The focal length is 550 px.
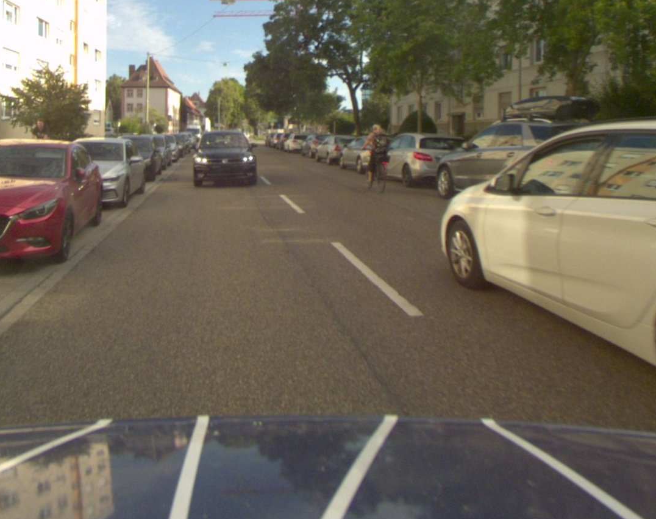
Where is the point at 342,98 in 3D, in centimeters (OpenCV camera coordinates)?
(120, -1390, 4838)

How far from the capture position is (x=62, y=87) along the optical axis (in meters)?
26.1

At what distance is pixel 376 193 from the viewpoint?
14581mm

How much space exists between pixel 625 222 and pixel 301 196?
10.2 m

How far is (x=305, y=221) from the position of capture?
1023 cm

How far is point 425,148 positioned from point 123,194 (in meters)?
8.47

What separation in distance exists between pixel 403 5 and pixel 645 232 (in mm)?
25326

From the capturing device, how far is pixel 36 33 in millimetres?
30281

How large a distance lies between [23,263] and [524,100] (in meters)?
34.7

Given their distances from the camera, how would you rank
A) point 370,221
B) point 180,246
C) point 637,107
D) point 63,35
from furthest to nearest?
1. point 63,35
2. point 637,107
3. point 370,221
4. point 180,246

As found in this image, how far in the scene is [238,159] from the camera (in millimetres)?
16247

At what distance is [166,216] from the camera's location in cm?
1076

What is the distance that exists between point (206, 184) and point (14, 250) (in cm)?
1204

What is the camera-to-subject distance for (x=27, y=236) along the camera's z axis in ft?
18.1

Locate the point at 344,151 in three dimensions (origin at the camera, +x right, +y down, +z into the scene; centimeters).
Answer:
(55, -443, 2335)

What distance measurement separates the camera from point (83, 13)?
3925 centimetres

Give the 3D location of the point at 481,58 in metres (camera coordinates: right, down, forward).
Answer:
(4.34, -5.81, 16.57)

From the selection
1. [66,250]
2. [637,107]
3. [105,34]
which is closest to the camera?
[66,250]

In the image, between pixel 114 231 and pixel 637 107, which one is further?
pixel 637 107

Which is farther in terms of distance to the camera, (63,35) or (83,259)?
(63,35)

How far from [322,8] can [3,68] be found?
73.4ft

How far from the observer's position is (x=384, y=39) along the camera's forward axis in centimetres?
2860

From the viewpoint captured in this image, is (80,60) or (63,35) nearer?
(63,35)
